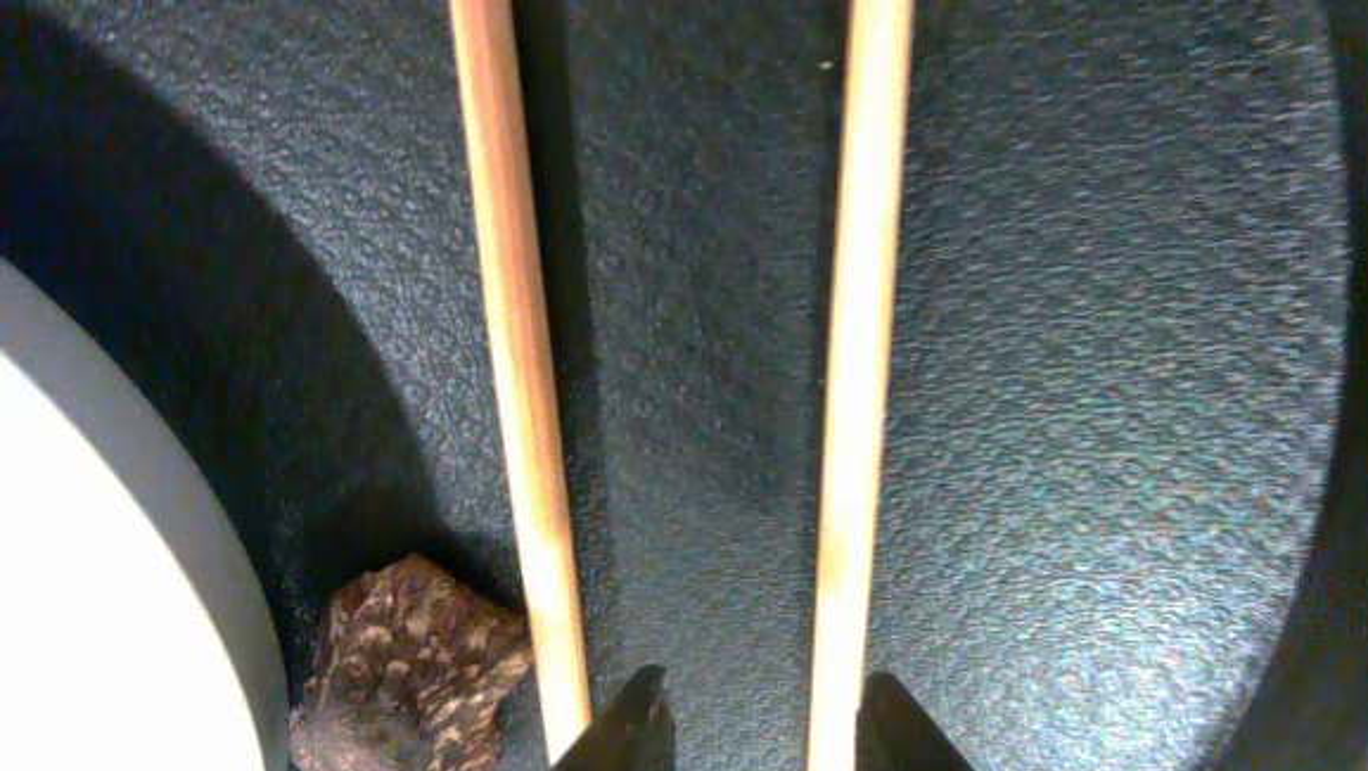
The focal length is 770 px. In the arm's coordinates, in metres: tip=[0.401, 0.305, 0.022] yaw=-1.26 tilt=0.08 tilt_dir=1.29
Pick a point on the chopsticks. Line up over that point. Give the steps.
Chopsticks: at (503, 357)
Where the gripper would land: (763, 588)
Error right in the picture ≈ -0.034 m
Error up in the picture ≈ 0.038 m
Picture right, in the arm's axes = (cos(yaw), sin(yaw)) = (cos(-1.26), sin(-1.26)) = (0.306, -0.952)
Picture up, in the arm's axes = (-sin(yaw), cos(yaw)) = (0.952, 0.306)
Move = error right · picture right + error up · picture up = -0.034 · (0.306, -0.952) + 0.038 · (0.952, 0.306) = (0.026, 0.044) m
Target = tip + move = (0.401, 0.305) + (0.026, 0.044) = (0.427, 0.349) m
Distance to move = √(0.026² + 0.044²) = 0.051 m
Lined up already (within 0.02 m)? 0.051 ≥ 0.02, so no
